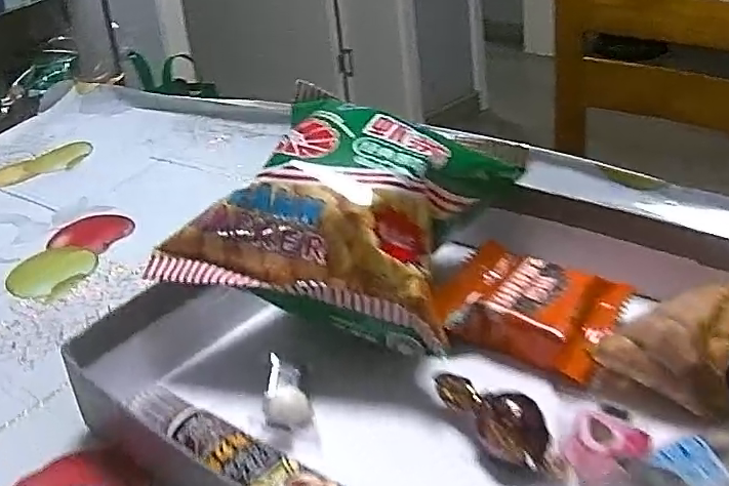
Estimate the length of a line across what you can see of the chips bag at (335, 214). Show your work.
Real span ≈ 8.4 cm
Opposite edges: (300, 312), (373, 110)
Span in pixels = √((373 − 300)² + (312 − 110)²) = 215 px
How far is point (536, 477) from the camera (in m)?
0.230
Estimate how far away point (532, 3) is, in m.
3.134
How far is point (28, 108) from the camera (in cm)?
130.7
